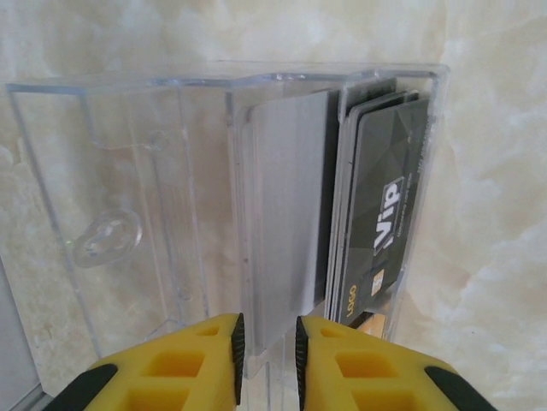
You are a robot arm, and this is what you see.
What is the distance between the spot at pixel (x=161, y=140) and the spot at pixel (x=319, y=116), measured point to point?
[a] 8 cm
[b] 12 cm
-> b
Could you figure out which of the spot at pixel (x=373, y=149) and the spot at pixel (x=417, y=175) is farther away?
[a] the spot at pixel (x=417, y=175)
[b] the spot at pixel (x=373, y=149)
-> a
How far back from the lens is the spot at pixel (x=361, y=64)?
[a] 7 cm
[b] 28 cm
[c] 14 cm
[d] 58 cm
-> c
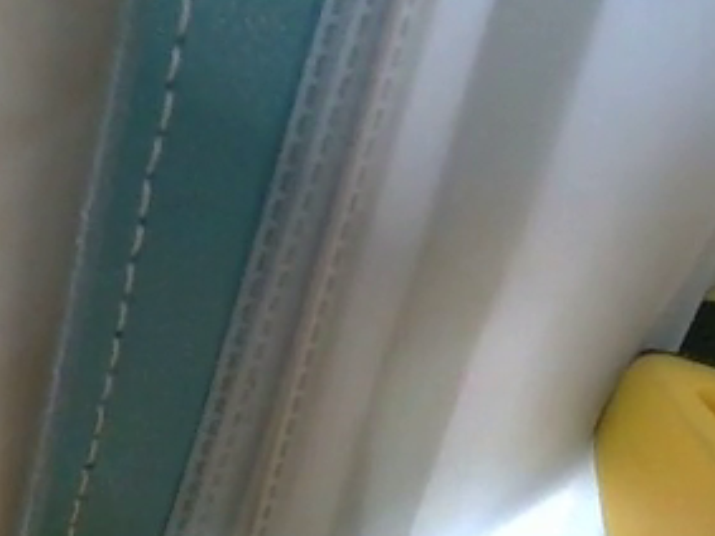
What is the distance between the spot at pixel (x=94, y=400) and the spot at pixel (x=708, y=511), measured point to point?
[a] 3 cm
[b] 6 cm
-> b
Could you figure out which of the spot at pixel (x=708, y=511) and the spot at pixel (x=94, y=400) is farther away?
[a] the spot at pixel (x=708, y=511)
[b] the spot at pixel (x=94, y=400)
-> a
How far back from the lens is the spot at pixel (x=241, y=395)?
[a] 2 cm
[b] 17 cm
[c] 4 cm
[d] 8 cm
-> d
